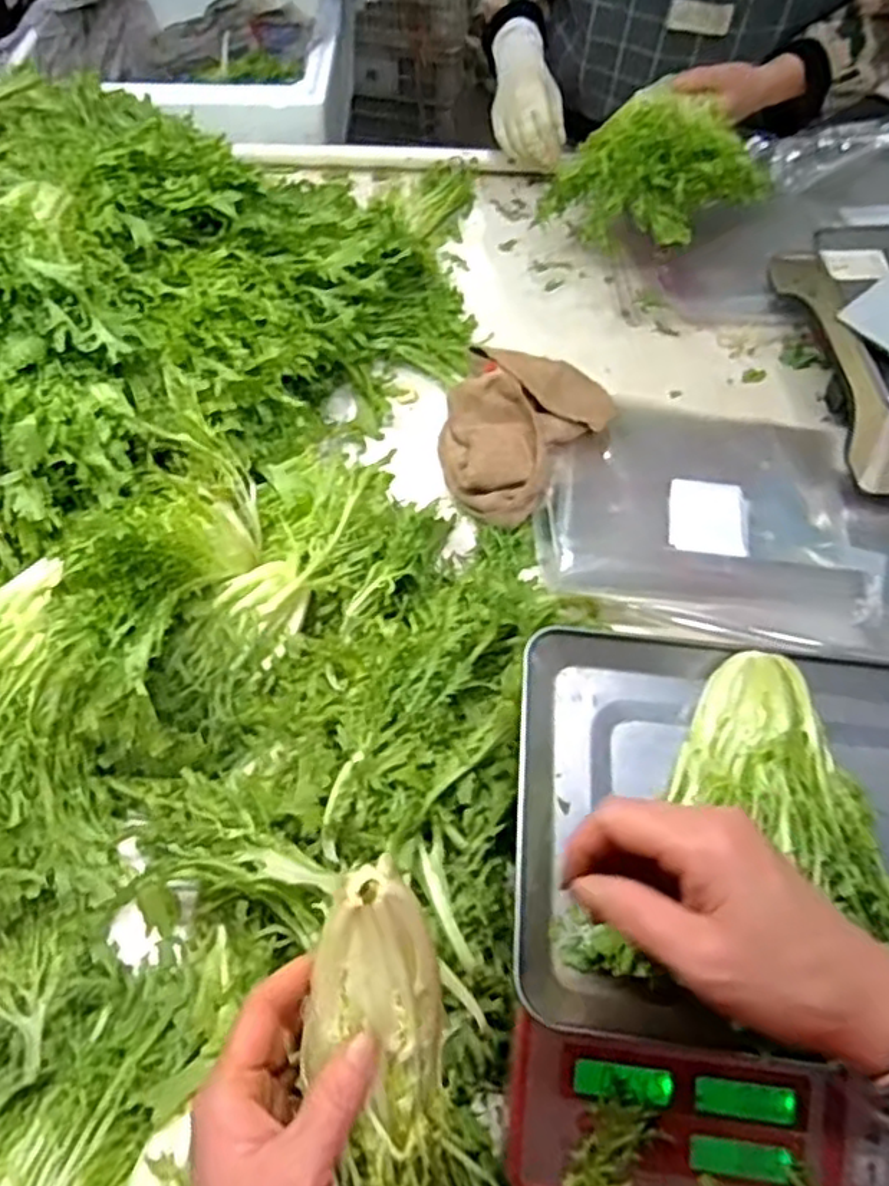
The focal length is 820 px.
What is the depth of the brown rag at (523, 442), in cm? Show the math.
Endpoints: (571, 365), (455, 502)
Physical span ≈ 16.9 cm
Apparent span = √((571 − 455)² + (502 − 365)²) = 180 px
Distance = focal length × physical span ÷ apparent span = 820 × 16.9 ÷ 180 = 77.0 cm
